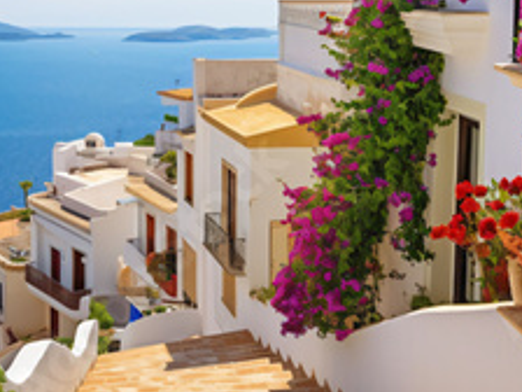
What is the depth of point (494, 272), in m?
6.57
